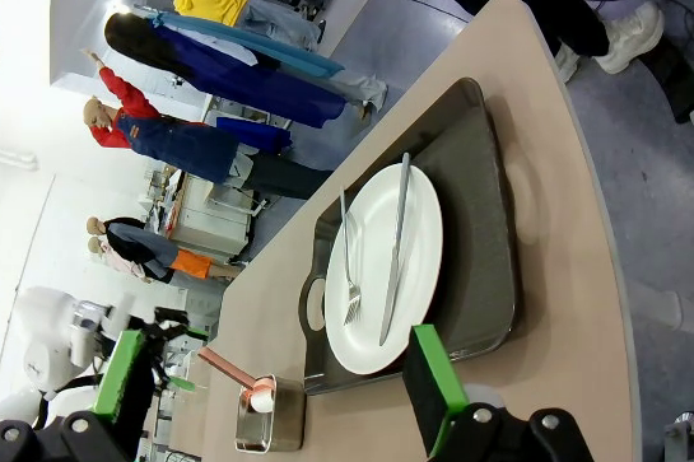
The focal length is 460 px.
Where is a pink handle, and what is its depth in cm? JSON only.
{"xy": [231, 371], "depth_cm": 72.0}
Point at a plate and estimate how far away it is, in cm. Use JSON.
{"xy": [358, 351], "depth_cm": 54.0}
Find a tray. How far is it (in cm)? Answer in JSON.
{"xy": [452, 144], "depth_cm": 49.7}
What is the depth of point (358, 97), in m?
2.59
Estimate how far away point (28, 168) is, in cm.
545.5
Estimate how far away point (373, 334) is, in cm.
52.8
